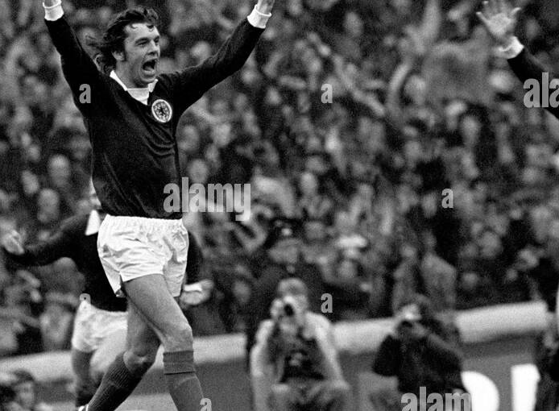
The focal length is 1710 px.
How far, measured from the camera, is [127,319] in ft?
31.1

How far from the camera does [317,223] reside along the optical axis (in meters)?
13.5

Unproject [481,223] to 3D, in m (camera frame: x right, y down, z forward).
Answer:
(1.64, 0.15, 13.95)

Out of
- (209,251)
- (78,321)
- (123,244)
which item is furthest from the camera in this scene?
(209,251)

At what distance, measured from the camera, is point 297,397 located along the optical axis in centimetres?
1193

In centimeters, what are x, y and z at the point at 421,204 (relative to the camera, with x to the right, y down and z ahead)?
(118, -1, 1420)

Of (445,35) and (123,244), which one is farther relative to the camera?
(445,35)

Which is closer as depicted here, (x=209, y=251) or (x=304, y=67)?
(x=209, y=251)

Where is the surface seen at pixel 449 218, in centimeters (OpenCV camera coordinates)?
(138, 11, 1401)

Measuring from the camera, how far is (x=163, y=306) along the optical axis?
317 inches

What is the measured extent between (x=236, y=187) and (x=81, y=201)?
5.09 feet

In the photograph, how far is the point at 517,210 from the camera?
563 inches

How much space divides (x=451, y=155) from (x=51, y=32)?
23.4 ft

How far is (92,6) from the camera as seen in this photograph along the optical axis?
53.3 feet

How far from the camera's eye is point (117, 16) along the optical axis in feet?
27.8

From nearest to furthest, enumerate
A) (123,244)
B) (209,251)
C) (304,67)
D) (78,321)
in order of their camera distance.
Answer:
(123,244) < (78,321) < (209,251) < (304,67)

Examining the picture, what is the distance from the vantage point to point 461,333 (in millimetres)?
13118

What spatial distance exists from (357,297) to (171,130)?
4.95 meters

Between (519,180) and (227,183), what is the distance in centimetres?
259

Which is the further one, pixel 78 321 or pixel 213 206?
pixel 213 206

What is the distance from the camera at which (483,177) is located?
14727 millimetres

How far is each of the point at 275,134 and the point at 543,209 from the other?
2.39 m

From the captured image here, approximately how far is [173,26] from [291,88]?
1427 millimetres
